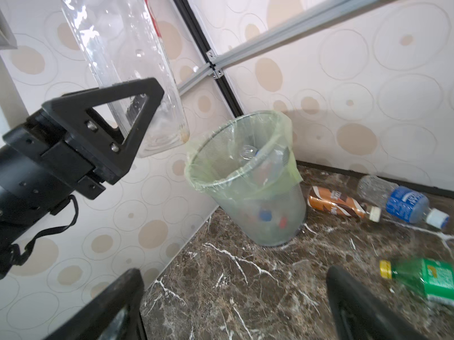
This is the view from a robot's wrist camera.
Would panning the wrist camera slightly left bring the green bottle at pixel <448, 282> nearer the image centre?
no

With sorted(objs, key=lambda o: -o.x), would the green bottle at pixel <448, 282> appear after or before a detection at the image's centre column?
before

